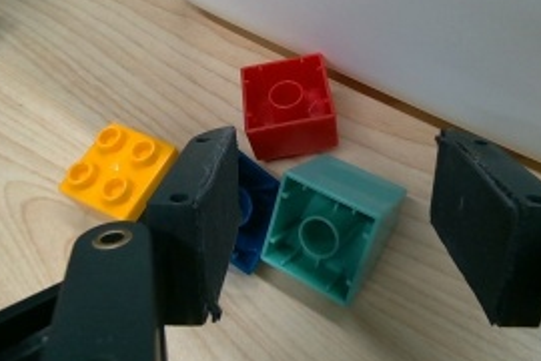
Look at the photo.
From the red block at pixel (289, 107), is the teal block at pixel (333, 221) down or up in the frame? down
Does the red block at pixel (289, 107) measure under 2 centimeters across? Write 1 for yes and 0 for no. 0
